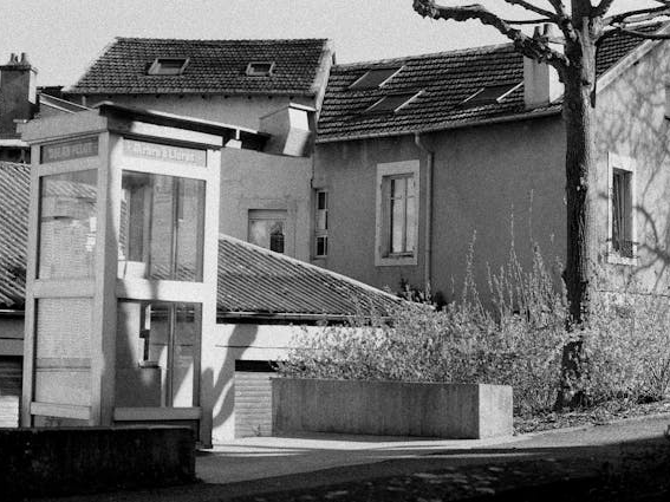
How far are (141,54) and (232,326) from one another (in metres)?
12.2

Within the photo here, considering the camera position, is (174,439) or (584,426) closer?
(174,439)

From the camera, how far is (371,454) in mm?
12510

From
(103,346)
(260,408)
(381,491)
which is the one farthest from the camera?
(260,408)

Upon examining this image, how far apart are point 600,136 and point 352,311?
625 cm

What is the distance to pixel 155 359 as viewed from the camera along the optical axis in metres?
13.2

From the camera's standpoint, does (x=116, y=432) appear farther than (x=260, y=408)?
No

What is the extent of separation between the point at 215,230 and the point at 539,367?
15.6ft

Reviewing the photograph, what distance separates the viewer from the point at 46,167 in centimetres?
1332

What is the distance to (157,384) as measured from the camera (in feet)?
43.3

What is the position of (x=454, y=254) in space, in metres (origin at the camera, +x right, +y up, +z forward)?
(2.60, -0.08, 29.08)

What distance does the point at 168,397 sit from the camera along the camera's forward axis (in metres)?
13.2

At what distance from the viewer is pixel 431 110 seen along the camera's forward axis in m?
30.3

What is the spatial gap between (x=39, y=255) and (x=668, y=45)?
1981 cm

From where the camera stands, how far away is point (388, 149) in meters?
30.6

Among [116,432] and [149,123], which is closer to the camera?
[116,432]

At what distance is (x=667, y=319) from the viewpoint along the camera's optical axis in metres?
17.2

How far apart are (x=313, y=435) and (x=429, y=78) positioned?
1797cm

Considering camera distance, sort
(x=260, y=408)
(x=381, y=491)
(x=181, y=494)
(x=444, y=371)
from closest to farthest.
(x=381, y=491) → (x=181, y=494) → (x=444, y=371) → (x=260, y=408)

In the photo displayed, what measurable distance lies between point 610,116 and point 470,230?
381 centimetres

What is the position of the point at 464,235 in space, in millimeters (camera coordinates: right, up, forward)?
(2817, 333, 28927)

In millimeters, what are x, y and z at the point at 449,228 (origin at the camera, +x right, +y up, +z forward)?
(2509, 491, 29227)

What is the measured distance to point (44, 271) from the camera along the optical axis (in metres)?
13.5
